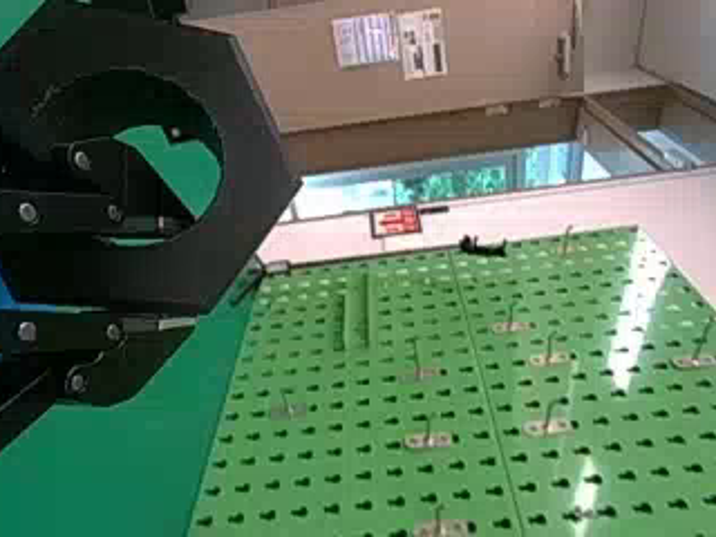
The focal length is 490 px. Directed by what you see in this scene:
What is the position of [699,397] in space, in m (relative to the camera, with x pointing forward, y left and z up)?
(0.775, -0.578, -0.219)

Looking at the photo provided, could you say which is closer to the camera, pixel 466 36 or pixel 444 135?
pixel 466 36

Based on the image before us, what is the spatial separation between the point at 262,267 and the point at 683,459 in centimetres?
92.2

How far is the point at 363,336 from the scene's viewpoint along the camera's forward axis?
3.415 ft

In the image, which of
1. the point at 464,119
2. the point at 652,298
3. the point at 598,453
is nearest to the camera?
the point at 598,453

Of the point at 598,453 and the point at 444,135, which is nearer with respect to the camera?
the point at 598,453

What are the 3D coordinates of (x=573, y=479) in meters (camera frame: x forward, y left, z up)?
(0.703, -0.326, -0.320)

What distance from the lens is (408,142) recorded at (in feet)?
8.46

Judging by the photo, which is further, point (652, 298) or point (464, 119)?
point (464, 119)

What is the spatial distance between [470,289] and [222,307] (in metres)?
0.55

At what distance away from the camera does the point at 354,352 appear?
1006mm

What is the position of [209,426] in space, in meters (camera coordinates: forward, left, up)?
(0.875, 0.264, -0.282)

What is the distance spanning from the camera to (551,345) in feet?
3.04

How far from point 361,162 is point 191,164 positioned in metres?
1.70

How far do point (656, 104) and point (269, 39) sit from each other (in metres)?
2.00

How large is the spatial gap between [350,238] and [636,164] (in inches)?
47.71

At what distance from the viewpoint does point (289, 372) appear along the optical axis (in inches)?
39.00

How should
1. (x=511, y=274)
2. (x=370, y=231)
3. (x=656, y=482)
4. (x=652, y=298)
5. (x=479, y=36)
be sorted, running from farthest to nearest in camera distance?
(x=479, y=36), (x=370, y=231), (x=511, y=274), (x=652, y=298), (x=656, y=482)

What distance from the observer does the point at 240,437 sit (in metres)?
0.88

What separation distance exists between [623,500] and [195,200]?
3.073 feet

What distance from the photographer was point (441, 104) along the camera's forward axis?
96.28 inches

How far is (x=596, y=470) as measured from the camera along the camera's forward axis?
70.7cm

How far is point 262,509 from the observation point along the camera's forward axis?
757 mm
